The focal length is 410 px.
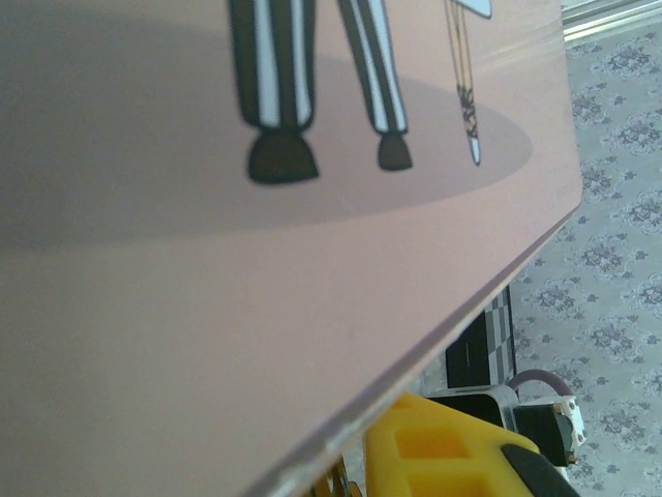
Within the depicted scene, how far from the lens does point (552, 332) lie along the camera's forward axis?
59.2 cm

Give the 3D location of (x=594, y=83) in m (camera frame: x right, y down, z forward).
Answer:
(0.392, -0.252, 0.609)

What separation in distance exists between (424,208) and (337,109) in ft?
0.099

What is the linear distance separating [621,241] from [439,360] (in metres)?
0.378

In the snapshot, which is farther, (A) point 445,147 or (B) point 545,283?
(B) point 545,283

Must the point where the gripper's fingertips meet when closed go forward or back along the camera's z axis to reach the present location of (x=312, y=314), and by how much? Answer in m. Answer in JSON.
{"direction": "back", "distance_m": 0.037}

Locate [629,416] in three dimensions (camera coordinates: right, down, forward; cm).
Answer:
(39.0, 22.3, 53.4)

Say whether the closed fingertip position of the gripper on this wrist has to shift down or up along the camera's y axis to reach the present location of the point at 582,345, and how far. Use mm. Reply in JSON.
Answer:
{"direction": "down", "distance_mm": 101}

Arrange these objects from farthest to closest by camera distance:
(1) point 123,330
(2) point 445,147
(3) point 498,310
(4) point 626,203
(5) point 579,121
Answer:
(5) point 579,121 → (4) point 626,203 → (3) point 498,310 → (2) point 445,147 → (1) point 123,330

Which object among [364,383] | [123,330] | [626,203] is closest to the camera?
[123,330]

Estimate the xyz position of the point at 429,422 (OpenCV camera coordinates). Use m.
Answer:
(0.016, 0.030, 0.070)

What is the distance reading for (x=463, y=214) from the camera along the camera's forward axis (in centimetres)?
9.5

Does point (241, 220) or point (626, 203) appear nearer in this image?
point (241, 220)

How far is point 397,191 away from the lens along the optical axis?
7.5 cm

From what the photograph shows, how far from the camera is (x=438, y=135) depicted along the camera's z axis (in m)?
0.089

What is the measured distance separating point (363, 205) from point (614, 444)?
65.5cm

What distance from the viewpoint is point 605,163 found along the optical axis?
1.931ft

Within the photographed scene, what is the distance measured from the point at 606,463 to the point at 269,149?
0.682 metres

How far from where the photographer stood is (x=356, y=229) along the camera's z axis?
0.213 ft

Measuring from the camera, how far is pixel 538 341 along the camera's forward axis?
1.968 ft

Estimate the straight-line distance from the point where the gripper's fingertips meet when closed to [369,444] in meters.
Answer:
0.031

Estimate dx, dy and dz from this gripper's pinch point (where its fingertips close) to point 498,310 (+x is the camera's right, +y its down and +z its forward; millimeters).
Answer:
(179, 33, 358)

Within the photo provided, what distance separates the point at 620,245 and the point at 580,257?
0.051 metres

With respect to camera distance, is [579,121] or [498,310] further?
[579,121]

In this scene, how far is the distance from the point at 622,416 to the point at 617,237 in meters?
0.243

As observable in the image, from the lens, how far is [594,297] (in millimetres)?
573

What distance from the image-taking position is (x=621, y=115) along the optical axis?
0.586 metres
